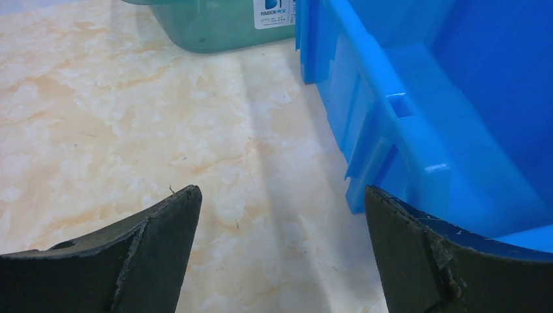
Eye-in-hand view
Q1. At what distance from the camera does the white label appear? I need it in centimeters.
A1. Roughly 27.2 centimeters

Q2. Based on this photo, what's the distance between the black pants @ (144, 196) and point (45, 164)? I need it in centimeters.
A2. Can't see any black pants

